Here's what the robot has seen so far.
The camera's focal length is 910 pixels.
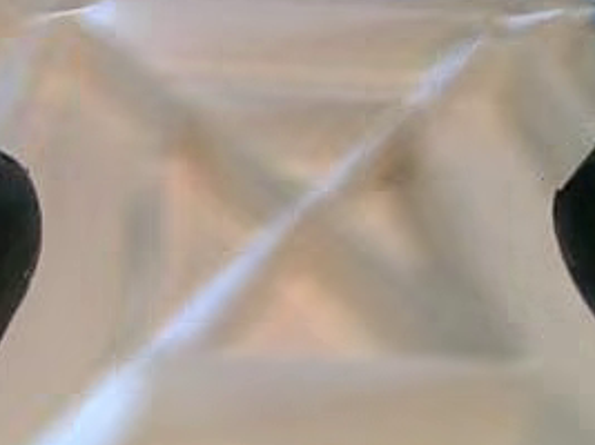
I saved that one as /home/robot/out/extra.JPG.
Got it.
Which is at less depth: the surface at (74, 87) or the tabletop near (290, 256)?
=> The nearer one is the tabletop near (290, 256).
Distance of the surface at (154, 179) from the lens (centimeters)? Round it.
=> Looks like 35 cm.
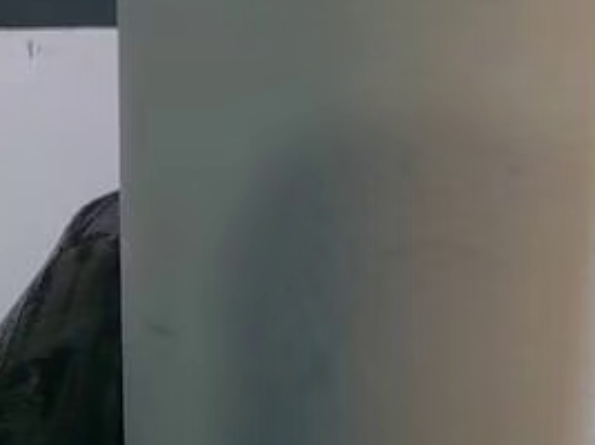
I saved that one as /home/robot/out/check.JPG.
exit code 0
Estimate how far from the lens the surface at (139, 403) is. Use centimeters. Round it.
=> I'd say 6 cm.
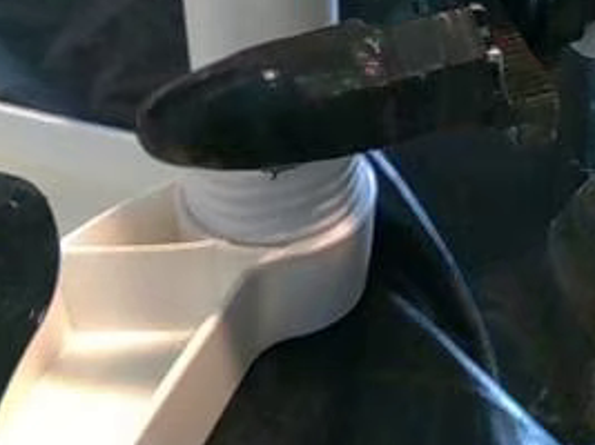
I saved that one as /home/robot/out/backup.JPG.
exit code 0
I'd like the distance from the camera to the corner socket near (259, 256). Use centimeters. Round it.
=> Around 23 cm.
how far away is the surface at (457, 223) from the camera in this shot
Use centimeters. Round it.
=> Around 28 cm.
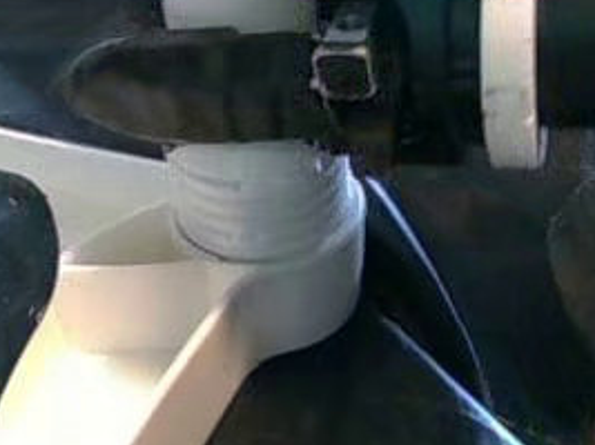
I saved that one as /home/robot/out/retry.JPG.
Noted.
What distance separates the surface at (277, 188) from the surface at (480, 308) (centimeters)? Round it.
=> Best guess: 8 cm.
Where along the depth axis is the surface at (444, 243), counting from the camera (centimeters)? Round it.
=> 28 cm or so.
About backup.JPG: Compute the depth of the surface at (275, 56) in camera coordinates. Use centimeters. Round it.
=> Around 18 cm.
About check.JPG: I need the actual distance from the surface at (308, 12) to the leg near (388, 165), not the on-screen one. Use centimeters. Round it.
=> Just about 1 cm.
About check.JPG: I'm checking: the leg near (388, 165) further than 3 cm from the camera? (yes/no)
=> Yes.
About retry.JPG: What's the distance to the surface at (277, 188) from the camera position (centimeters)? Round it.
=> I'd say 22 cm.
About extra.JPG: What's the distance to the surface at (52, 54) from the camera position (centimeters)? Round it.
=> Somewhere near 41 cm.
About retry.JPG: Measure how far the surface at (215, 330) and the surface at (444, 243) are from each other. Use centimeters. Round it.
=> Somewhere around 9 cm.
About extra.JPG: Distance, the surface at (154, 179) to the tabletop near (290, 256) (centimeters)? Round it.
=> Close to 7 cm.
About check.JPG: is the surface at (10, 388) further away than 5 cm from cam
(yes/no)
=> Yes.
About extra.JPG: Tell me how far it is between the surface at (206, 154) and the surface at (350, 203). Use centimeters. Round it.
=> Somewhere around 7 cm.
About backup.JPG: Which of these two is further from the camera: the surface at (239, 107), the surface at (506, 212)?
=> The surface at (506, 212), I'd say.
